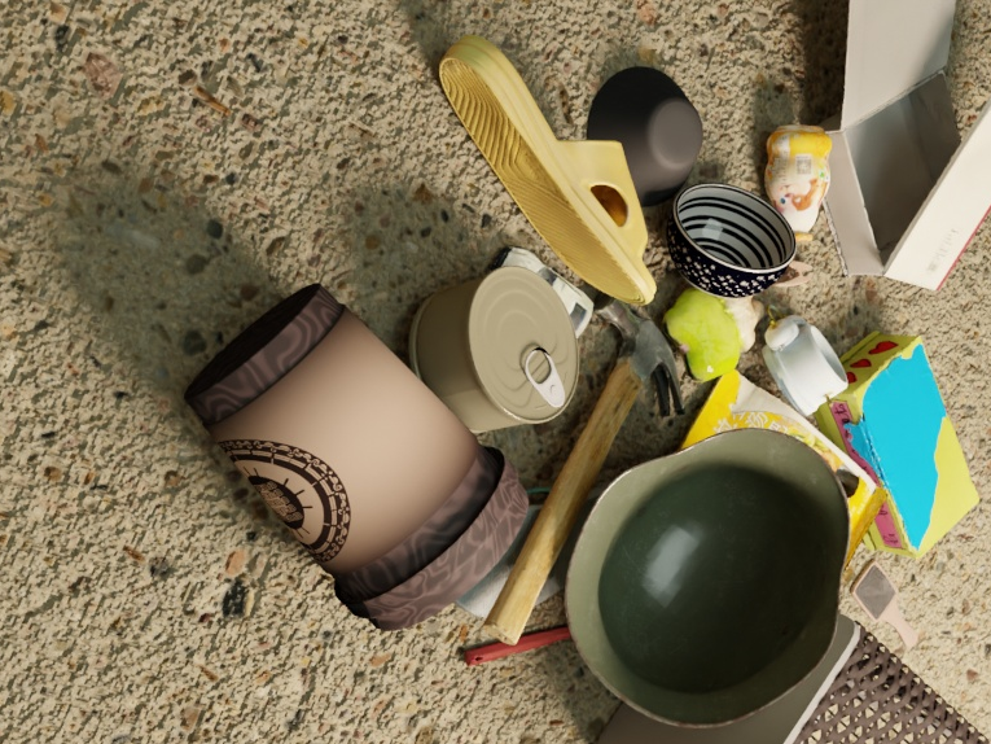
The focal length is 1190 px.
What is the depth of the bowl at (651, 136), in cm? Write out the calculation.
Edge pixels: (604, 82), (686, 182)
True size parallel to the image plane ~ 11.6 cm
Size in pixels = sqrt((686 - 604)**2 + (182 - 82)**2) = 129 px
Depth = focal length * true size / size in pixels = 1190 * 11.6 / 129 = 107.0 cm
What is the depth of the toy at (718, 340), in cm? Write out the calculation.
Edge pixels: (662, 318), (760, 318)
True size parallel to the image plane ~ 9.5 cm
Size in pixels = 760 - 662 = 98 px
Depth = focal length * true size / size in pixels = 1190 * 9.5 / 98 = 115.4 cm
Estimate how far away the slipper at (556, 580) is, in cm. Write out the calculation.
Edge pixels: (546, 488), (465, 612)
True size parallel to the image plane ~ 13.3 cm
Size in pixels = sqrt((546 - 465)**2 + (612 - 488)**2) = 148 px
Depth = focal length * true size / size in pixels = 1190 * 13.3 / 148 = 106.9 cm
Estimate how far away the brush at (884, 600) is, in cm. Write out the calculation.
Edge pixels: (860, 573), (916, 644)
True size parallel to the image plane ~ 10.5 cm
Size in pixels = sqrt((916 - 860)**2 + (644 - 573)**2) = 90 px
Depth = focal length * true size / size in pixels = 1190 * 10.5 / 90 = 138.8 cm
